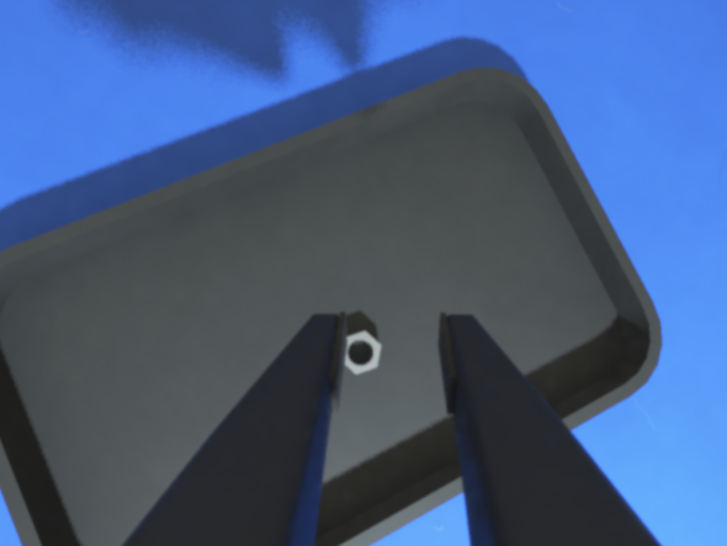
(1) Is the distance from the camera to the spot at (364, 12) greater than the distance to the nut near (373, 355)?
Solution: Yes.
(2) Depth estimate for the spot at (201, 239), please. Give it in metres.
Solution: ~0.209 metres.
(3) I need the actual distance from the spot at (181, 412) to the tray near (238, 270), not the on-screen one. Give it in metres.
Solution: ~0.063 metres.
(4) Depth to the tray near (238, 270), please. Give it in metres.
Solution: ~0.208 metres.
